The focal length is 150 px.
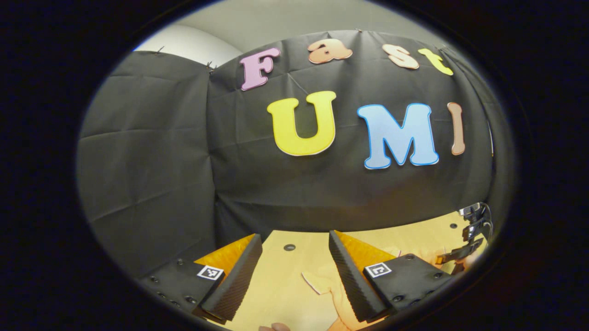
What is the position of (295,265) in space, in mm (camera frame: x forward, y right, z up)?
(494, 5, -463)

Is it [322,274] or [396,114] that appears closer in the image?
[322,274]

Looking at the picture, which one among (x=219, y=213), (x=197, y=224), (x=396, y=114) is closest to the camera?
(x=396, y=114)

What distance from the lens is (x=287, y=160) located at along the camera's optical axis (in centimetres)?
74.3

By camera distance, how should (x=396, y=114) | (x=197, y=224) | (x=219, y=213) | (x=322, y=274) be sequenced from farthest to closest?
(x=219, y=213) → (x=197, y=224) → (x=396, y=114) → (x=322, y=274)

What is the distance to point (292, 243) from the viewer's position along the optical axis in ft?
2.16

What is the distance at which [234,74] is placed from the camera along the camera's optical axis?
2.749 feet

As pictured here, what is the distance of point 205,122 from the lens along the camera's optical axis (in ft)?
2.90

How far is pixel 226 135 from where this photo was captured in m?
0.85

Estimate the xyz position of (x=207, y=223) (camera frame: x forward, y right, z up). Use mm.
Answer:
(766, -557, -401)

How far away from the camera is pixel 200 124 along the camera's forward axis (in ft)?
2.73

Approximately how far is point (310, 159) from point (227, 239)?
882mm

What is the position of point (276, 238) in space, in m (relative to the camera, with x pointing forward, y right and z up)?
(0.708, -0.098, -0.434)

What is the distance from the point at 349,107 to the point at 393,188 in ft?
1.66

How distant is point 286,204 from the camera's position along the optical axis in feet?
2.50

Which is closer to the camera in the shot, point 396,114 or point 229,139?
point 396,114

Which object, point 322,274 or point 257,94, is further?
point 257,94

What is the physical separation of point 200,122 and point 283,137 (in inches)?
25.19

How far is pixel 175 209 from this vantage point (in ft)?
1.90

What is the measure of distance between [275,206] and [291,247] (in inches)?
10.56

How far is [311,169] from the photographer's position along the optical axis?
718mm

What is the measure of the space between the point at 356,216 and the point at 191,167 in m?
1.00

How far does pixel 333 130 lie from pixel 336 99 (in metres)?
0.20
